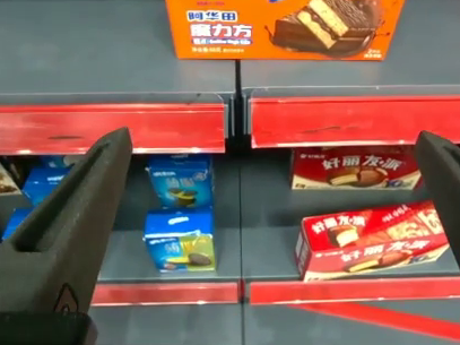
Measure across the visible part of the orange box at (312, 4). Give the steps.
Physical size ≈ 17.7 cm
Edges: (166, 4), (402, 4)
Size in the image = 402 - 166 = 236 px
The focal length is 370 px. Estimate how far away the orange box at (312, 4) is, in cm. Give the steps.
Distance = focal length * physical size / size in the image = 370 * 17.7 / 236 = 27.8 cm
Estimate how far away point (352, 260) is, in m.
0.56
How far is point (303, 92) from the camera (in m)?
0.30
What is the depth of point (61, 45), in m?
0.32
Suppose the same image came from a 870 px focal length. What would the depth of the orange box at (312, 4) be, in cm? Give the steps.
Distance = focal length * physical size / size in the image = 870 * 17.7 / 236 = 65.2 cm
